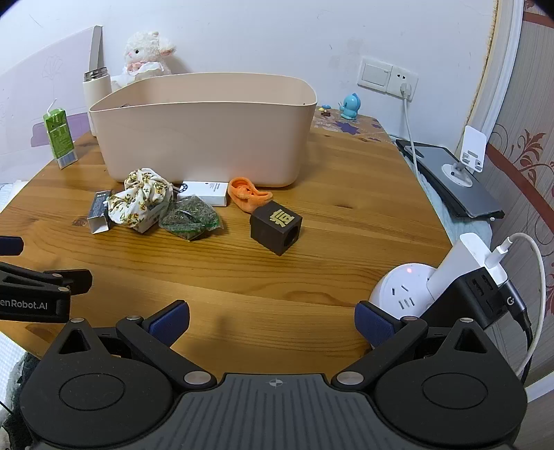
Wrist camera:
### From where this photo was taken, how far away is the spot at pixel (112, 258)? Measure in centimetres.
approx. 22.6 cm

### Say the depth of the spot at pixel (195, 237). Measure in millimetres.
approx. 252 mm

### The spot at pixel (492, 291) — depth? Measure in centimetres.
approx. 12.0 cm

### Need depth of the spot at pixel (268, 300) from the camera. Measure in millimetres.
approx. 218 mm

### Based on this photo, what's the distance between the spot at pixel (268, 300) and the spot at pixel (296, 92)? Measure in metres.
approx. 0.340 m

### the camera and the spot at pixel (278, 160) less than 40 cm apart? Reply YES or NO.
YES

